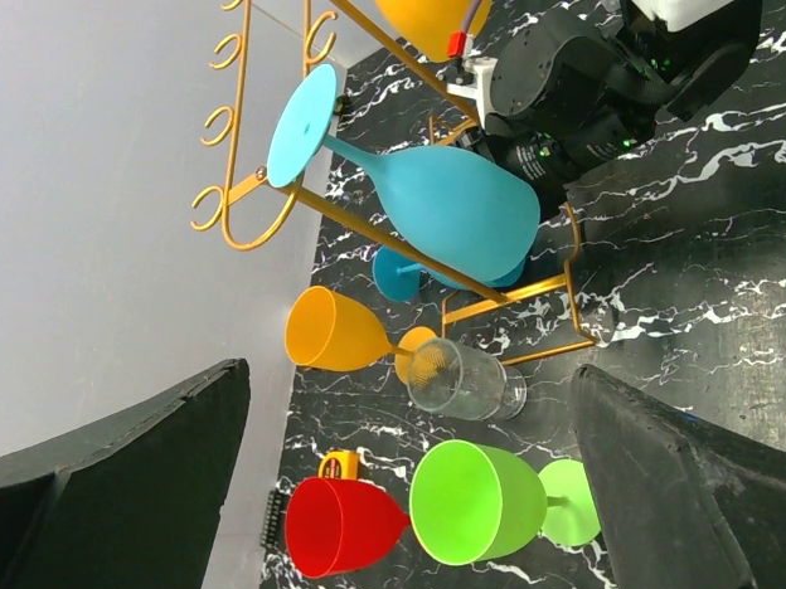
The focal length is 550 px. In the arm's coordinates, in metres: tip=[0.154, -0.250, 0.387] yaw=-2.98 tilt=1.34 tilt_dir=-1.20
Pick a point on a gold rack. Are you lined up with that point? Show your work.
Gold rack: at (231, 191)
Where the gripper would land if it went straight down: (742, 469)
Error right in the image ≈ -0.200 m
Error up in the image ≈ 0.170 m
Image right, in the arm's axes = (cos(yaw), sin(yaw)) = (cos(-2.98), sin(-2.98)) = (-0.987, -0.161)
Image up, in the arm's axes = (-sin(yaw), cos(yaw)) = (0.161, -0.987)
Move = error right × image right + error up × image up = -0.200 × (-0.987, -0.161) + 0.170 × (0.161, -0.987) = (0.225, -0.136) m
New position = tip + move = (0.154, -0.250) + (0.225, -0.136) = (0.379, -0.386) m
Distance to move = √(0.225² + (-0.136)²) = 0.263 m
Lined up (within 0.02 m)? 0.263 ≥ 0.02, so no
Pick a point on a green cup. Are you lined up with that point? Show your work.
Green cup: at (479, 502)
Where the gripper would land if it went straight down: (742, 469)
Error right in the image ≈ -0.173 m
Error up in the image ≈ -0.021 m
Image right, in the arm's axes = (cos(yaw), sin(yaw)) = (cos(-2.98), sin(-2.98)) = (-0.987, -0.161)
Image up, in the arm's axes = (-sin(yaw), cos(yaw)) = (0.161, -0.987)
Move = error right × image right + error up × image up = -0.173 × (-0.987, -0.161) + (-0.021) × (0.161, -0.987) = (0.167, 0.049) m
New position = tip + move = (0.154, -0.250) + (0.167, 0.049) = (0.321, -0.201) m
Distance to move = √(0.167² + 0.049²) = 0.174 m
Lined up (within 0.02 m)? 0.174 ≥ 0.02, so no
